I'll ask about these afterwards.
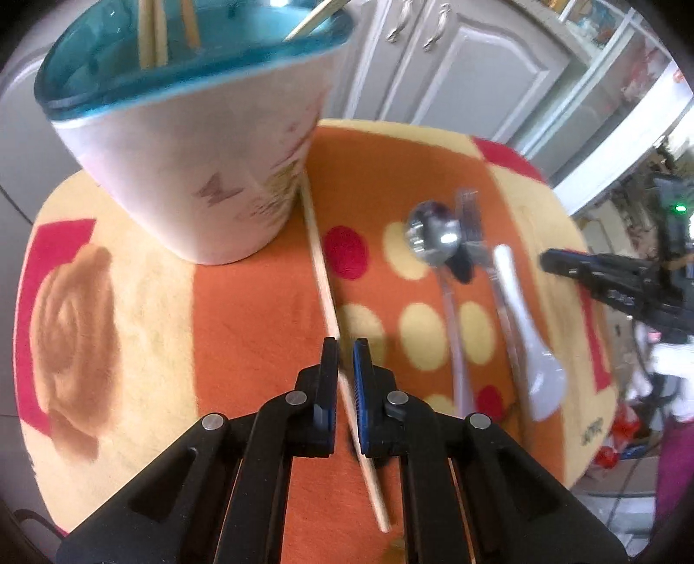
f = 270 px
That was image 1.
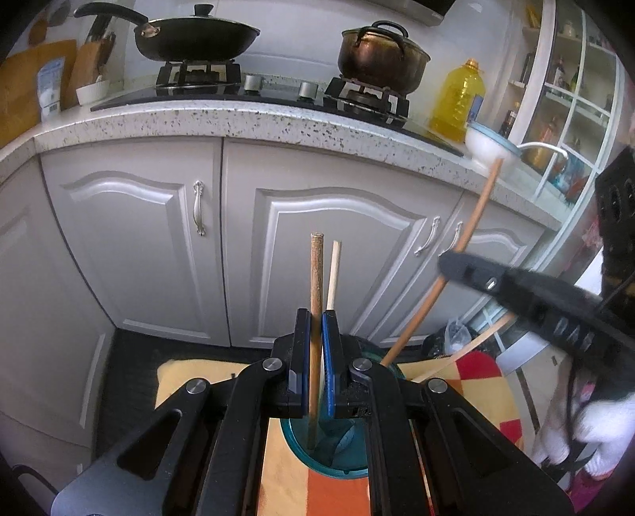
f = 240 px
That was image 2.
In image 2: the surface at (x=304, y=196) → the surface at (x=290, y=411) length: 37 centimetres
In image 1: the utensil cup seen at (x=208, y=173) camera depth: 7 centimetres
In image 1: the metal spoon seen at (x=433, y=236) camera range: 16 centimetres
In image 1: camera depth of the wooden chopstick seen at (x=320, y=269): 15 centimetres
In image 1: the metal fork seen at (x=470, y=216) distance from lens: 19 centimetres
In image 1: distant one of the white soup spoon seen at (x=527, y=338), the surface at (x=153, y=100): the white soup spoon seen at (x=527, y=338)
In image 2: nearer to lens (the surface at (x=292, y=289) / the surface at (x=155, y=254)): the surface at (x=155, y=254)
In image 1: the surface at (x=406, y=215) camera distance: 18 centimetres
